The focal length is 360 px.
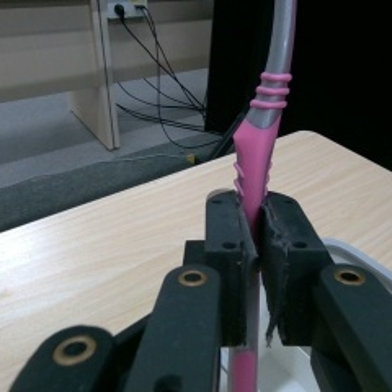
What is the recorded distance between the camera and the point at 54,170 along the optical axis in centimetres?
160.6

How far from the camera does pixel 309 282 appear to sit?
7.1 centimetres

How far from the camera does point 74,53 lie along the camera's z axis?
143.3 cm

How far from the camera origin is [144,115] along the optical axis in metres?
2.032

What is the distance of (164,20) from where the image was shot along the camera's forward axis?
4.995 ft

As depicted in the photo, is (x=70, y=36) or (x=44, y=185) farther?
(x=44, y=185)

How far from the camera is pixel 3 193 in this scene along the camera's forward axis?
147.0 cm

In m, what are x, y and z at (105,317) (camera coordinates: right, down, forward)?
(-0.076, 0.103, 0.304)

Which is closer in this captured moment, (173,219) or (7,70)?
(173,219)

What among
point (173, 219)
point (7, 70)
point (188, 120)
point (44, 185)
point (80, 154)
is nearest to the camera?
point (173, 219)

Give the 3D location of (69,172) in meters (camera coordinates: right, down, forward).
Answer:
(-0.553, -0.104, 1.600)

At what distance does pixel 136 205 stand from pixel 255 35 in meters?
1.071

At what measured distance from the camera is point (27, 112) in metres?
2.049

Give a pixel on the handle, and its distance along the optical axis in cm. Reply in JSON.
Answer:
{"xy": [255, 167], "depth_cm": 8.8}

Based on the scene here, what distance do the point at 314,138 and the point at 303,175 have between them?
4.74 inches

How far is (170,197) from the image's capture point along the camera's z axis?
0.440 m

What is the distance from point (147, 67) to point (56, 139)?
59.5 centimetres

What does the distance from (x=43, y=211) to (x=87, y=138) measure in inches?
22.33
